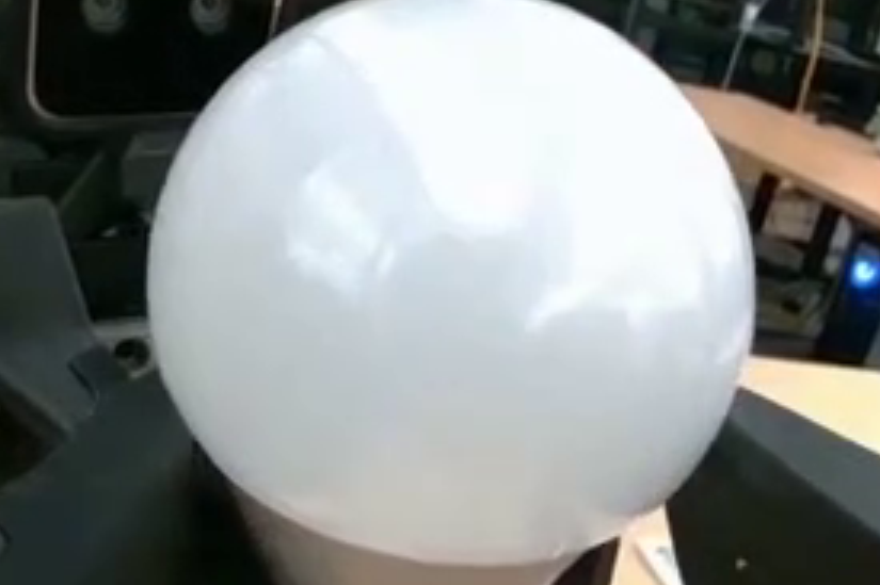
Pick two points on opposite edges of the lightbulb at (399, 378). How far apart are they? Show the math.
True size ≈ 4.5 cm
Opposite edges: (191, 422), (755, 304)
Size in the image = √((755 - 191)² + (422 - 304)²) = 576 px
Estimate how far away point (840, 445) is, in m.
0.09
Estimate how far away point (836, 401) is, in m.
1.09
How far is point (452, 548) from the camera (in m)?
0.08
